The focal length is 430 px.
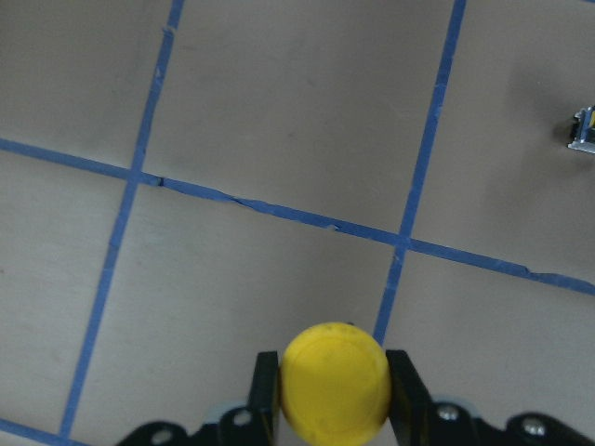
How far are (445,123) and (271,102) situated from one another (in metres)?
0.149

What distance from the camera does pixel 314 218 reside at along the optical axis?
14.40 inches

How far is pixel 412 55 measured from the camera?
1.200ft

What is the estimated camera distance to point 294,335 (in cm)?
36.4

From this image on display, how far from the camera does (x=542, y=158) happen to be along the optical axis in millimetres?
358

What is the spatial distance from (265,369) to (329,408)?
2.4cm

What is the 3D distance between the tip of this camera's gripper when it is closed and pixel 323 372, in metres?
0.020

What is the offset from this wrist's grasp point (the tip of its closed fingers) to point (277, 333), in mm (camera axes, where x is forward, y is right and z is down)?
(205, -32, 36)

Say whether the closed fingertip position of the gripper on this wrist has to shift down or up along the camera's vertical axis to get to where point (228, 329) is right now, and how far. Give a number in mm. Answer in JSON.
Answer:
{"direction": "down", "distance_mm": 33}

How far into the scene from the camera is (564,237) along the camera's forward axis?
1.167ft

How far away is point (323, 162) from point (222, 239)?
0.109 meters

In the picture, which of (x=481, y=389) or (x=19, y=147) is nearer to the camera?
(x=481, y=389)

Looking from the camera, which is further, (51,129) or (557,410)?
(51,129)

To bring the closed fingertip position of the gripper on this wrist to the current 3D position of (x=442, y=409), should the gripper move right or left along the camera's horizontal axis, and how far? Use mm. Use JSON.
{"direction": "right", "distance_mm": 26}

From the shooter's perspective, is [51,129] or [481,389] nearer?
[481,389]

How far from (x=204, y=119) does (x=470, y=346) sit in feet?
0.970

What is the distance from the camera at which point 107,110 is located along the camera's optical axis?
0.377 m

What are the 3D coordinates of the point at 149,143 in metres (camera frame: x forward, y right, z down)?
(0.374, -0.134, -0.067)

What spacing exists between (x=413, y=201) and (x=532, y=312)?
13.4cm

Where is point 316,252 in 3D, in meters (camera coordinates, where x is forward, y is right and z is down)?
(0.365, 0.011, 0.027)

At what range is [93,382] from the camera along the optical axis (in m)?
0.371

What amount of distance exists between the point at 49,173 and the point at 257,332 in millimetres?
230

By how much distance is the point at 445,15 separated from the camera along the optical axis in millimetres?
365

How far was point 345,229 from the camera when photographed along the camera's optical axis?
14.35 inches

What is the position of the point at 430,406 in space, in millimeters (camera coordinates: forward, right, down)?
(117, 35, 51)
